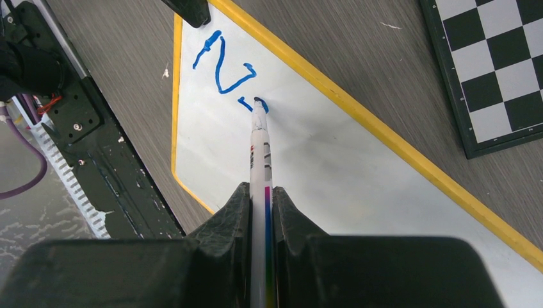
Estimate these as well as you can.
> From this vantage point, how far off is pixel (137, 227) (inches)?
16.3
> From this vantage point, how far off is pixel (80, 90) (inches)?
15.4
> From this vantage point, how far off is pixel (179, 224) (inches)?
16.1
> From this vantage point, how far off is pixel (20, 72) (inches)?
12.7
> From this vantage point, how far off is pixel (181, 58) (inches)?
7.6
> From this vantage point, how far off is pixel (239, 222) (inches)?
3.7
